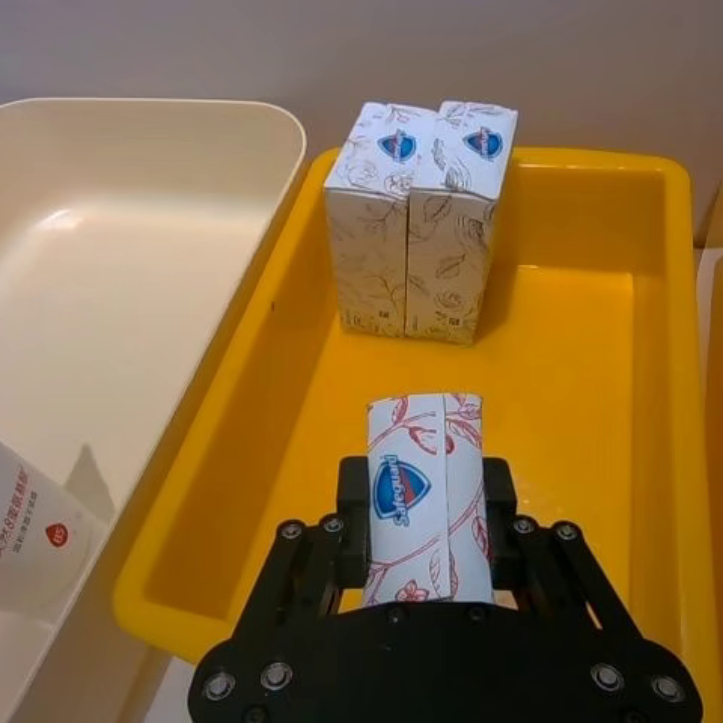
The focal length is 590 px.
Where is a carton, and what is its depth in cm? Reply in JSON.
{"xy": [457, 184], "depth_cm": 22.8}
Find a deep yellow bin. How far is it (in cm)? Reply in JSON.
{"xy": [582, 362], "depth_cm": 29.5}
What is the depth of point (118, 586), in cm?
18.9
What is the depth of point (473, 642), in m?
0.116
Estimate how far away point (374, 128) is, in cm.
25.6
